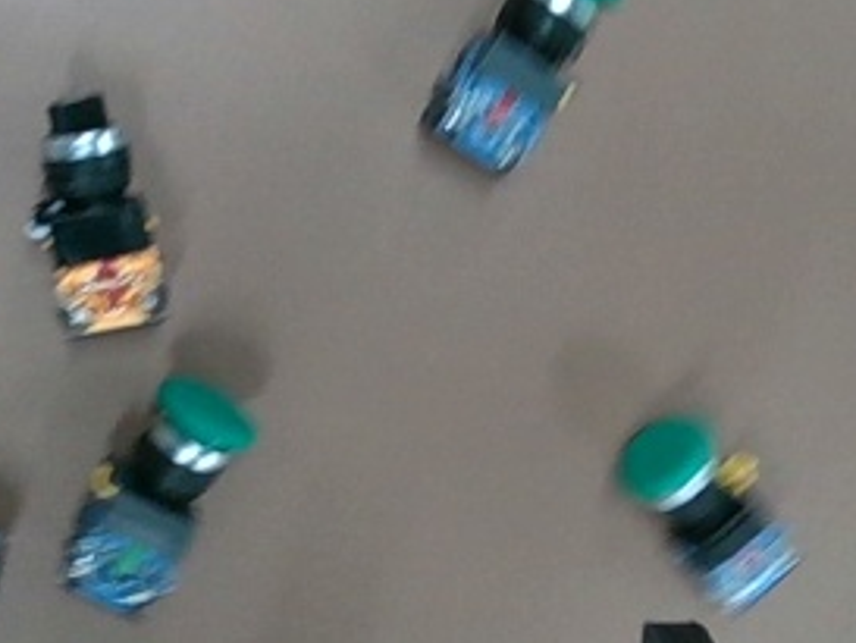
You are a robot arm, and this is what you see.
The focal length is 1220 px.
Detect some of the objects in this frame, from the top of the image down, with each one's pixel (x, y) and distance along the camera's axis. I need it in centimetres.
- small robot with green cap: [675, 468]; 45.5 cm
- small robot with green cap: [130, 541]; 40.9 cm

